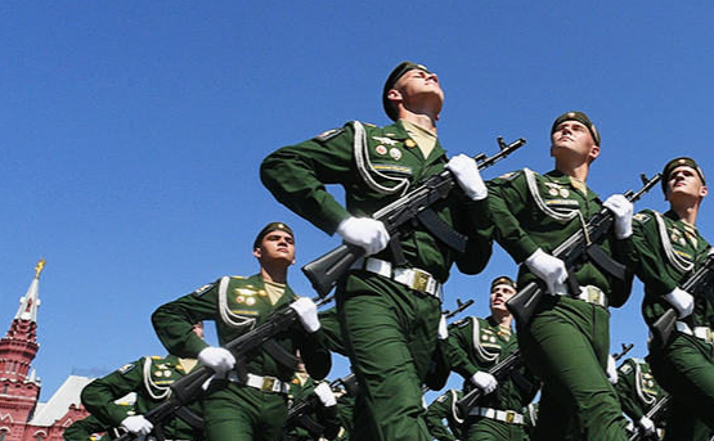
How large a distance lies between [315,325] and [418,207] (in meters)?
1.63

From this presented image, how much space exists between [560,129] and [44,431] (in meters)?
73.6

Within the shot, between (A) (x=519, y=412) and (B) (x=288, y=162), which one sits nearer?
(B) (x=288, y=162)

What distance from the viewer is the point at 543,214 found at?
488 centimetres

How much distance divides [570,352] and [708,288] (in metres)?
1.72

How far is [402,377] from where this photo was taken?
382 cm

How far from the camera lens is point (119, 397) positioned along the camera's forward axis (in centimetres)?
1014

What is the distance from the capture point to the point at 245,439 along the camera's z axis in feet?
19.7

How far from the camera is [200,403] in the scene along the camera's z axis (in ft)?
22.9

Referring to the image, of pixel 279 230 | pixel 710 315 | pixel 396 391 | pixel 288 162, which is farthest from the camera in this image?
pixel 279 230

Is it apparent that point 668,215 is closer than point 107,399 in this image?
Yes

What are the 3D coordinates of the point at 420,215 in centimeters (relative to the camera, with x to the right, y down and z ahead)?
(32, -2, 434)

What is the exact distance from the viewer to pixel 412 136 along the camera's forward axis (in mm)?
4794

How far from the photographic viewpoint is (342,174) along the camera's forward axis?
4609 millimetres

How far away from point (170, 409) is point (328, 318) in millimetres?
2065

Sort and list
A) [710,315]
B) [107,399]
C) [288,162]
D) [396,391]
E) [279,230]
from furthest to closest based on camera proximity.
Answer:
[107,399]
[279,230]
[710,315]
[288,162]
[396,391]

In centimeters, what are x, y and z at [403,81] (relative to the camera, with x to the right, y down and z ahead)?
(28, -81, 515)

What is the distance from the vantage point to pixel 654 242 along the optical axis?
5.39 meters

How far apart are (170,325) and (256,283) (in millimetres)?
980

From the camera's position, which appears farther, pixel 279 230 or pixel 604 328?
pixel 279 230

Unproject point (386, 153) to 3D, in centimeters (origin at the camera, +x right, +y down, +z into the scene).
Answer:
(17, -35, 462)

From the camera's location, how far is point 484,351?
737 cm

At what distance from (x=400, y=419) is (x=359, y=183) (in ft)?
4.57
